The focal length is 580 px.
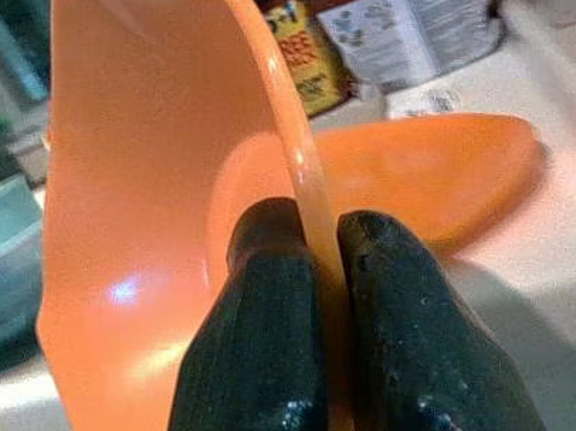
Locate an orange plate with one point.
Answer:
(439,170)

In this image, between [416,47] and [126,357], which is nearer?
[126,357]

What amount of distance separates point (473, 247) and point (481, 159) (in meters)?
0.057

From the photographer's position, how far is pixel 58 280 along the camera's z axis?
0.227 m

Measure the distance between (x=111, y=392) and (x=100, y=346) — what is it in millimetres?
18

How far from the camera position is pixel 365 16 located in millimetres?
491

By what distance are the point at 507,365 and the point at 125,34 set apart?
134 mm

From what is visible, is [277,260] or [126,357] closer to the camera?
[277,260]

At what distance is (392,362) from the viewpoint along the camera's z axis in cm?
6.1

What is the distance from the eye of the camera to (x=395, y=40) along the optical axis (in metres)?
0.495

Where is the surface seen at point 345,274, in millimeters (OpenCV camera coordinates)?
(7, 8, 77)

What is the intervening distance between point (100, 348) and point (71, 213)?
0.174 feet

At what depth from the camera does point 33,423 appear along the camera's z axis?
32.8 cm

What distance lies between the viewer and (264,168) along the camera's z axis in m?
0.152

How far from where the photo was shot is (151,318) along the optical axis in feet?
0.724

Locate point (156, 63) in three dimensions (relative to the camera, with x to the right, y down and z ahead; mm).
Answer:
(-37, -43, 160)

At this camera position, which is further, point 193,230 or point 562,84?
point 562,84

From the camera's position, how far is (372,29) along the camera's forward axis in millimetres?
494
